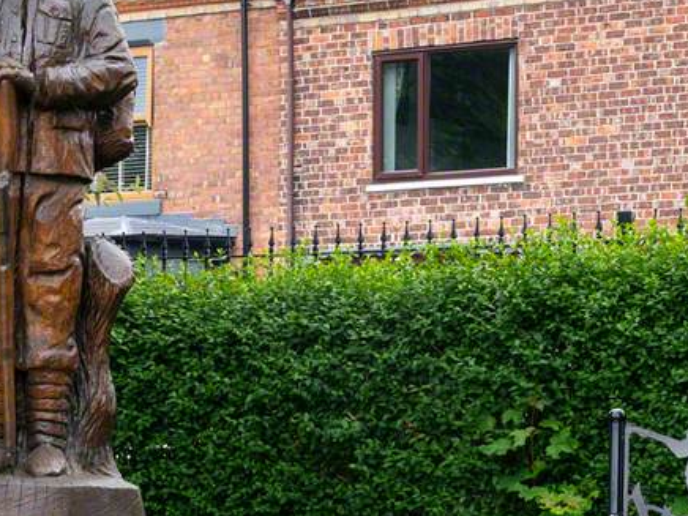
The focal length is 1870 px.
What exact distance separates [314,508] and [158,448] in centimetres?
91

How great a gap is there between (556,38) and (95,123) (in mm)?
10695

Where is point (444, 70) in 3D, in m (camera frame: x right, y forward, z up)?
(0.99, 18.51, 1.85)

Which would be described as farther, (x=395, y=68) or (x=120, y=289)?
(x=395, y=68)

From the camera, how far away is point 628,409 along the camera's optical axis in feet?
29.0

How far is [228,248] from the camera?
1748cm

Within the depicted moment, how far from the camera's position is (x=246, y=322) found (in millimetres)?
9579

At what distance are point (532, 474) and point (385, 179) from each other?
9929 millimetres

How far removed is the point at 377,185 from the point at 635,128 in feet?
9.10

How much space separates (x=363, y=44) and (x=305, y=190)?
1.58 metres

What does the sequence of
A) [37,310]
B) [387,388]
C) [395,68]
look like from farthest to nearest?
[395,68]
[387,388]
[37,310]

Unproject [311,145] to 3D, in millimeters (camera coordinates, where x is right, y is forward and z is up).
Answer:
(-323, 18988, 1130)

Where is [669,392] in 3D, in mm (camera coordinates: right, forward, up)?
(1545, 8820, -635)

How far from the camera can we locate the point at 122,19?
781 inches

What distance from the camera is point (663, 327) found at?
29.0 ft

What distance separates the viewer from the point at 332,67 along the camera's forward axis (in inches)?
744

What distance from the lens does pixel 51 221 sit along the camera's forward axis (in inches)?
292

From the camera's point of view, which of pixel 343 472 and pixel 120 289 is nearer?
pixel 120 289

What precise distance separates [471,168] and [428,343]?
9277 mm

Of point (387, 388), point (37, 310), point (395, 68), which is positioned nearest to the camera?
point (37, 310)

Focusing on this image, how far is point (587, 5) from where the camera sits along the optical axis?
1756cm

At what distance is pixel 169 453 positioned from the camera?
9681mm

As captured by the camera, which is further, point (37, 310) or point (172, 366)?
point (172, 366)
